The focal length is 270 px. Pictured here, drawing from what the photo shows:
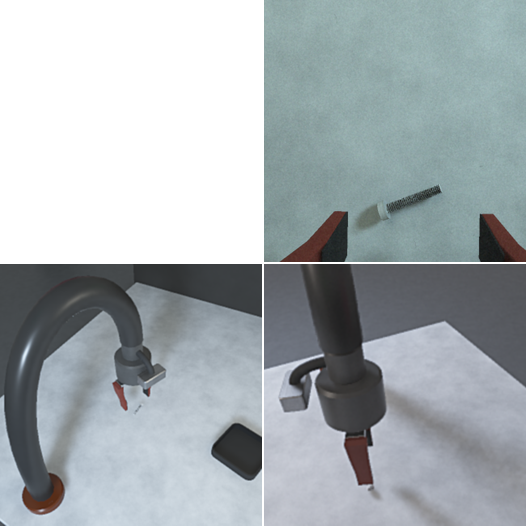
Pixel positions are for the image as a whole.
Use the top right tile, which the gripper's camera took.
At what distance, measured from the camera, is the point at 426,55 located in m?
0.16

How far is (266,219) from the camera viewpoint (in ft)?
0.61

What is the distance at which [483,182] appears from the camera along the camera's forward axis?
0.562ft

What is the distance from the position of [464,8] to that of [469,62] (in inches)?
1.32

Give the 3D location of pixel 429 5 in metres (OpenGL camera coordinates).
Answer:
(0.021, 0.078, -0.159)

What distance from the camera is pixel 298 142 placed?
0.18 m

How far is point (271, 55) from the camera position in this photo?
0.17 m

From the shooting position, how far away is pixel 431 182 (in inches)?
6.85

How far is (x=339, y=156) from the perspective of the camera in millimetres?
177

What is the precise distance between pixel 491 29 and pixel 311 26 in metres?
0.11

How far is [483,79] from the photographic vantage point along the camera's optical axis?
162mm

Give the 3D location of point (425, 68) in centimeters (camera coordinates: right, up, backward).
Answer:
(1.9, 3.9, -16.5)

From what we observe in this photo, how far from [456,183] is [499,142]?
0.04 m
